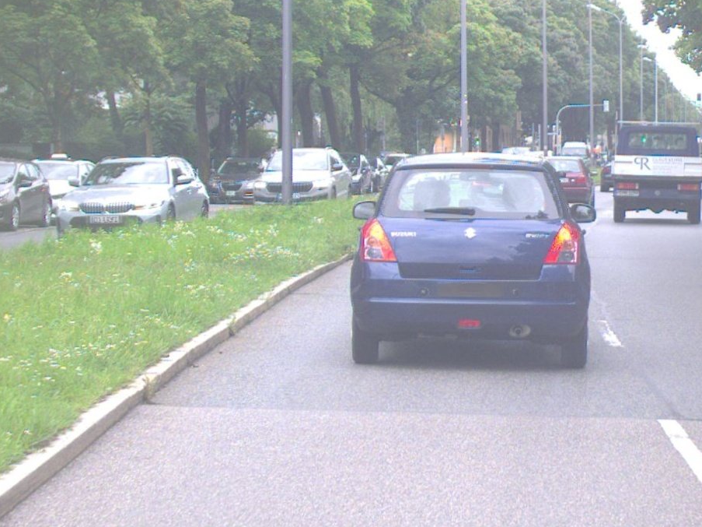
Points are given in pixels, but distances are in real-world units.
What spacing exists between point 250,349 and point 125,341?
3.25 m

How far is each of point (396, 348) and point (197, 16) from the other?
53634 mm

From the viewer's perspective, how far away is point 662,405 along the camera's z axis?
55.4 feet

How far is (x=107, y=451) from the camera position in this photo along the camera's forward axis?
1326 centimetres

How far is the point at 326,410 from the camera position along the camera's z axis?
1621 cm

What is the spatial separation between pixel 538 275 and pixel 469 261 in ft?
1.55

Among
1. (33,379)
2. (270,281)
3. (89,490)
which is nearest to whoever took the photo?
(89,490)

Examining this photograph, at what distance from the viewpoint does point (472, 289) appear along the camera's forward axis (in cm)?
1767

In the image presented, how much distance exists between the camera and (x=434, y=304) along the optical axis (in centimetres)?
1773

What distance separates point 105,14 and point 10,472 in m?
57.9

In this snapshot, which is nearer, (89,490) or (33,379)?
(89,490)

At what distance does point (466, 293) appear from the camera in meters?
17.7

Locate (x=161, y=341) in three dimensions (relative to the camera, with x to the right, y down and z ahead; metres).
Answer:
(-1.25, 0.51, 17.71)

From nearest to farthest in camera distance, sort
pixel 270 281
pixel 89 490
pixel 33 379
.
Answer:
pixel 89 490
pixel 33 379
pixel 270 281

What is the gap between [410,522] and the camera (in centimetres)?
1135

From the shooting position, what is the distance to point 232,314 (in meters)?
21.8

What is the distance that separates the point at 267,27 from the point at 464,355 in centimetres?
6116

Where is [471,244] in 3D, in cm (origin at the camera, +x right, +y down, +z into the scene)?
(80, -13, 1769)

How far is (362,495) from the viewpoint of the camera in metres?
12.3

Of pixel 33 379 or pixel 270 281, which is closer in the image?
pixel 33 379

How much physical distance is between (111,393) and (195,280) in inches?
401

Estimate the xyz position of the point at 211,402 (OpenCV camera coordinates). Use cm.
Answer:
(-86, 86, 1665)
